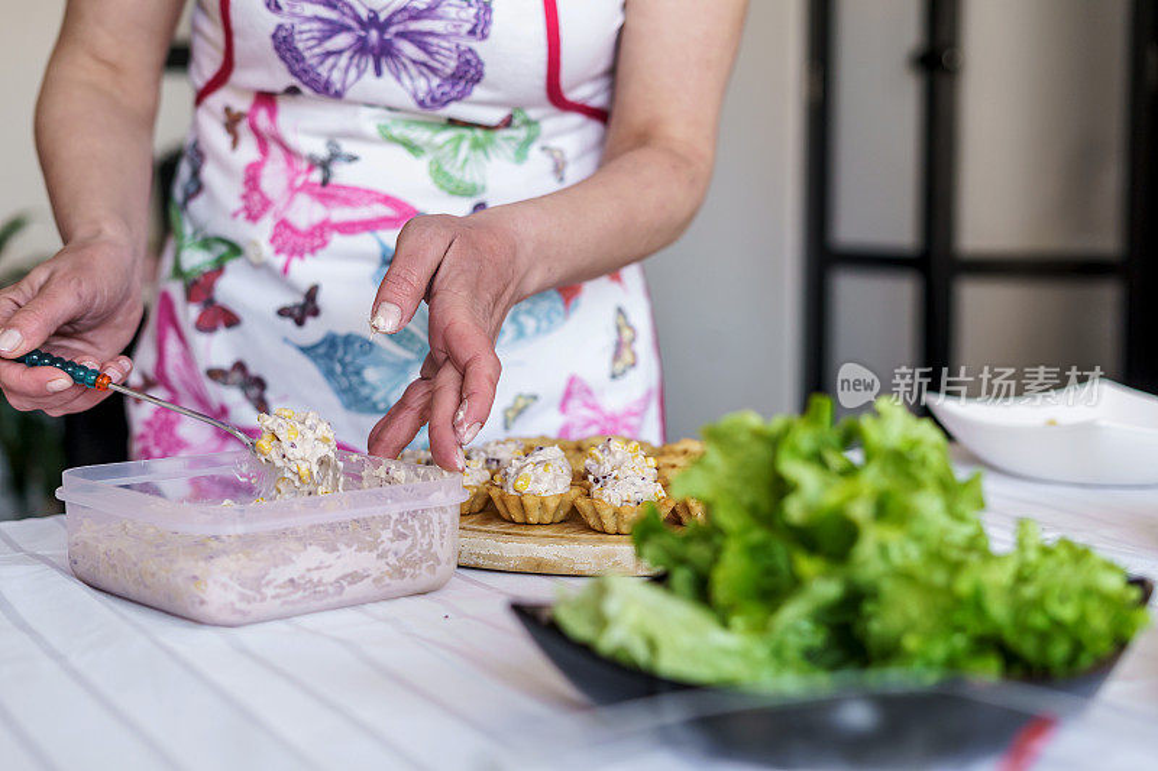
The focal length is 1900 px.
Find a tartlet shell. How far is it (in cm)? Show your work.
Location: (615, 514)
Opposite edges: (579, 514), (670, 512)
Size in the image = √((670 - 579)² + (514 - 512)²) = 91 px
Actual size ≈ 4.9 cm
Depth = focal length × actual size / size in the image = 1900 × 4.9 / 91 = 102.3 cm
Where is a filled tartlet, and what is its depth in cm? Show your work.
Location: (620, 486)
Opposite edges: (610, 533), (628, 440)
Size in the image = √((628 - 610)² + (533 - 440)²) = 95 px
Actual size ≈ 5.1 cm
Depth = focal length × actual size / size in the image = 1900 × 5.1 / 95 = 102.0 cm
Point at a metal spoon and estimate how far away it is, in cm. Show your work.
Location: (109, 385)
Opposite edges: (22, 356), (254, 440)
Size in the image = √((254 - 22)² + (440 - 356)²) = 247 px
Actual size ≈ 13.8 cm
Depth = focal length × actual size / size in the image = 1900 × 13.8 / 247 = 106.2 cm
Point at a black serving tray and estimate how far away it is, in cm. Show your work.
Location: (833, 709)
Opposite edges: (537, 644), (1089, 696)
Size in the image = √((1089 - 537)² + (696 - 644)²) = 554 px
Actual size ≈ 20.3 cm
Depth = focal length × actual size / size in the image = 1900 × 20.3 / 554 = 69.6 cm
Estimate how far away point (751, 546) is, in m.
0.738
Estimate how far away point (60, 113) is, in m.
1.276
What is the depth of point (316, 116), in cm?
124.7
